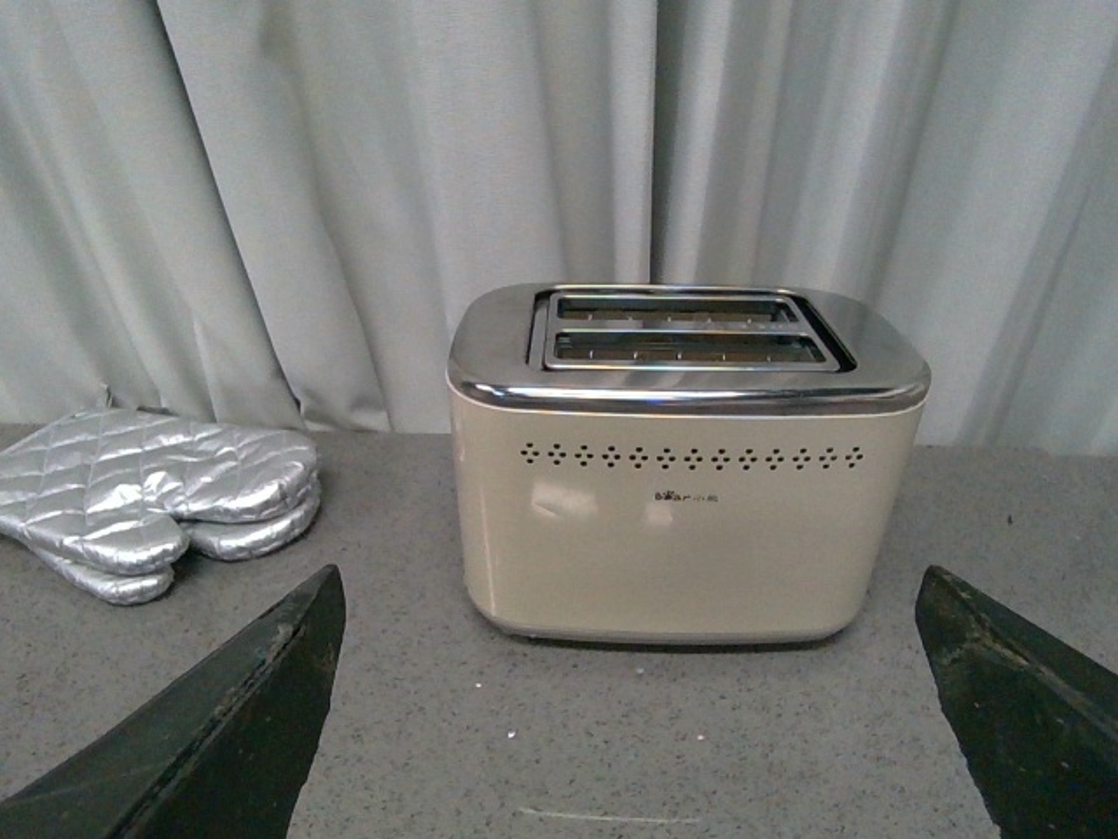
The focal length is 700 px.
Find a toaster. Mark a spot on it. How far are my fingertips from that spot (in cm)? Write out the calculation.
Where the fingertips would meet: pixel (614, 584), depth ~ 10.0 cm
Toaster: pixel (682, 507), depth ~ 36.2 cm
Ahead = object depth - fingertip depth = 36.2 - 10.0 = 26.2 cm
Right of the fingertips ~ 5.6 cm
Down from the fingertips ~ 1.9 cm
Distance = sqrt(ahead**2 + right**2 + down**2) = sqrt(26.2**2 + 5.6**2 + 1.9**2) = 26.9 cm
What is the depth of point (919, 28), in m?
0.475
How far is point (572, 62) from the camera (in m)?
0.498
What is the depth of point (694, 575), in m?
0.386
